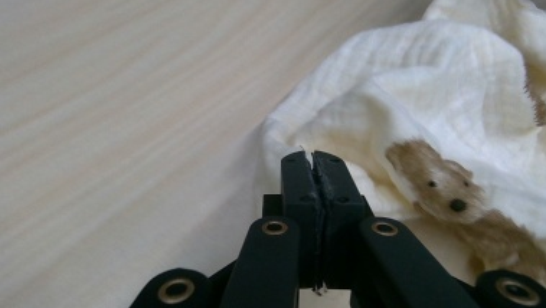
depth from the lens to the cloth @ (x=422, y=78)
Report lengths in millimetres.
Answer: 123 mm
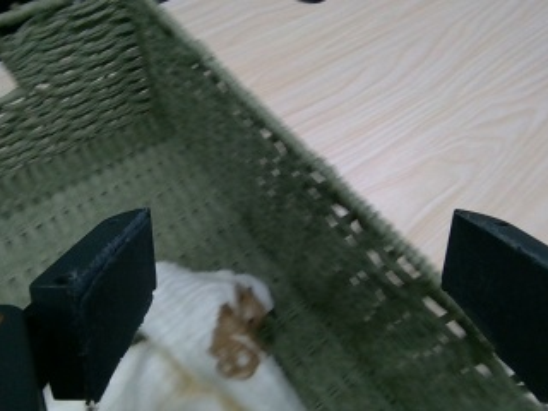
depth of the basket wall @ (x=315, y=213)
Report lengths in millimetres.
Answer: 178 mm
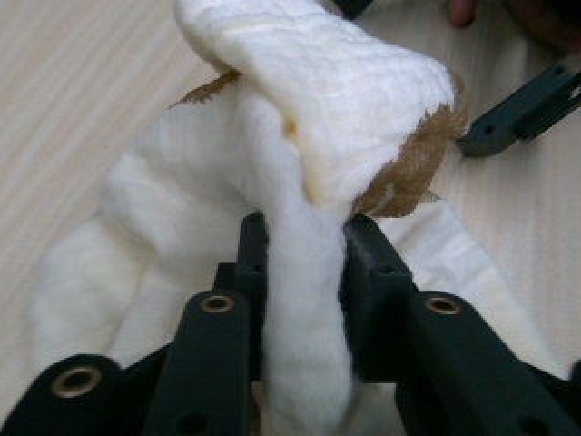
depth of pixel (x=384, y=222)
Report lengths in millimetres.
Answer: 126 mm
